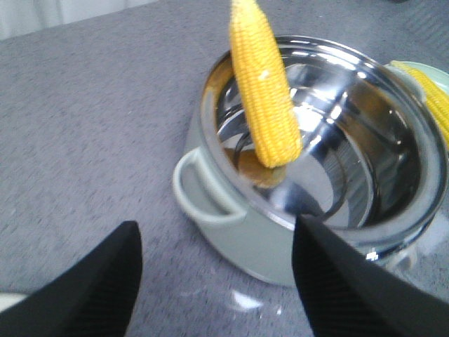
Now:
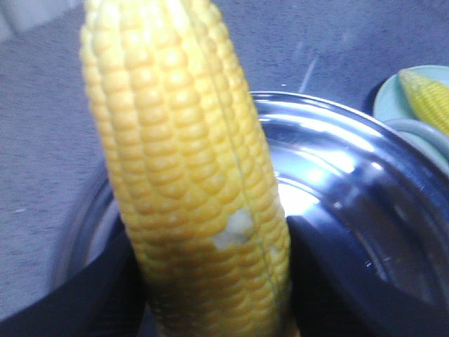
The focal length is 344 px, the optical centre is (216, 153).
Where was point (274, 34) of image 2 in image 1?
[305, 32]
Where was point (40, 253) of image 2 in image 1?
[148, 139]
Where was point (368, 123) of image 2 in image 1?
[372, 63]
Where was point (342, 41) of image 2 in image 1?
[353, 42]
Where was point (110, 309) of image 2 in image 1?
on the gripper
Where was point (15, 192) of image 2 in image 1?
[130, 102]
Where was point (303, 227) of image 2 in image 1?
on the gripper
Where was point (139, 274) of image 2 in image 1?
on the gripper
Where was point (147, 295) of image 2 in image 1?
on the gripper
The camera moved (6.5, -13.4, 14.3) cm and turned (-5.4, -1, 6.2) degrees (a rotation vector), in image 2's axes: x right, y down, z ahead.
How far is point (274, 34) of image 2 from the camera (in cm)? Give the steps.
In image 1: (305, 32)
Lens distortion: small
Without the rotation = (305, 32) rotated by (5.4, 1, -6.2) degrees = (299, -16)
Shift in y = -16 - 34 = -50 px
Pixels from centre = -16 - 153 = -169 px
Depth = (focal length × move down - pixels from centre × move ahead) / shift = (344 × (-13.4) - (-169) × 14.3) / (-50) = (-4609.6 - (-2416.7)) / (-50) = -2192.9 / (-50) = 43.9 cm
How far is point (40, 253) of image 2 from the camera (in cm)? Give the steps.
In image 1: (148, 139)
Lens distortion: small
Without the rotation = (148, 139) rotated by (5.4, 1, -6.2) degrees = (151, 114)
Shift in y = 114 - 253 = -139 px
Pixels from centre = 114 - 153 = -39 px
Depth = (focal length × move down - pixels from centre × move ahead) / shift = (344 × (-13.4) - (-39) × 14.3) / (-139) = (-4609.6 - (-557.7)) / (-139) = -4051.9 / (-139) = 29.2 cm
